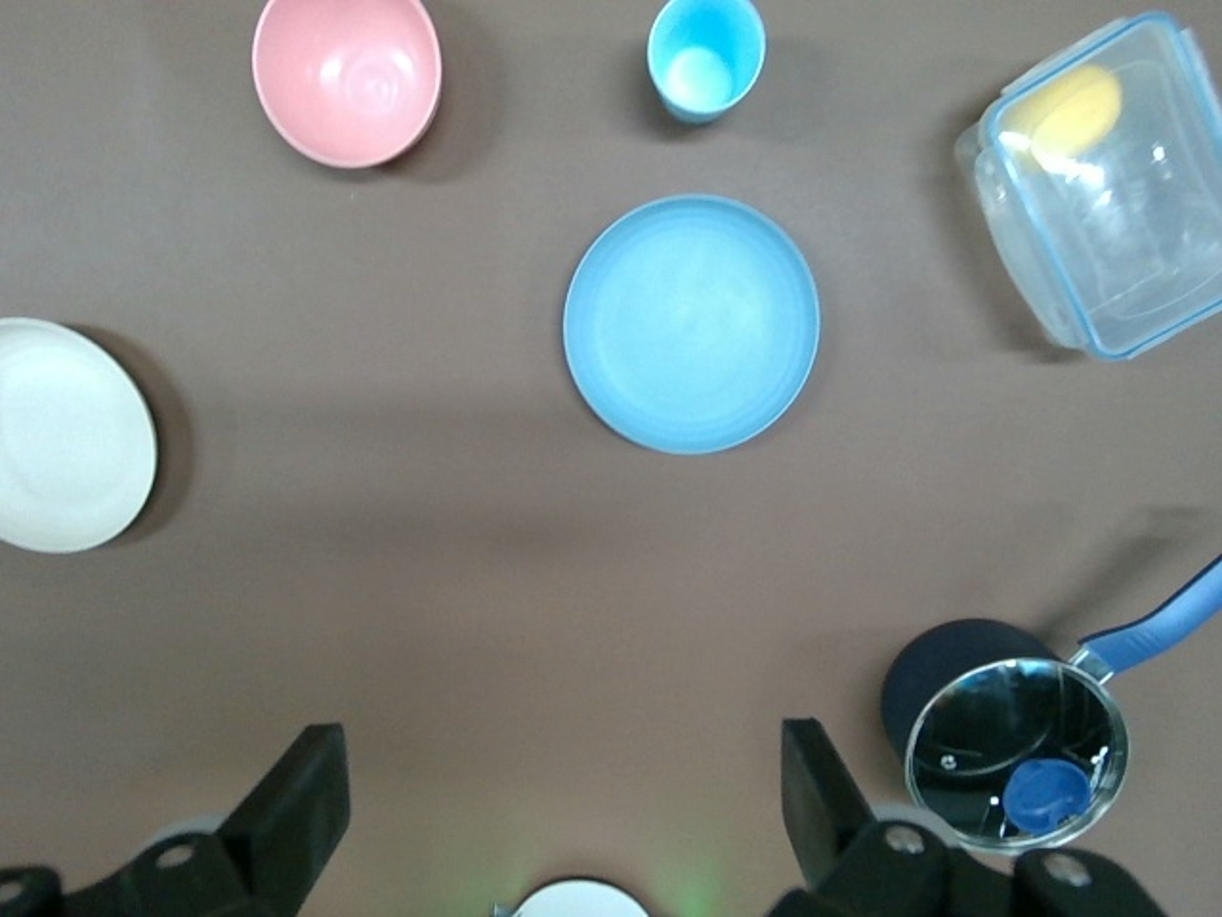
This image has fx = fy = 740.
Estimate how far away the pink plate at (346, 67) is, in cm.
53.5
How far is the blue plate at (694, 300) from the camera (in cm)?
58.5
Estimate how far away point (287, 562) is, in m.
0.659
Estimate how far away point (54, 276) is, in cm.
61.7
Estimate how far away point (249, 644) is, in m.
0.676
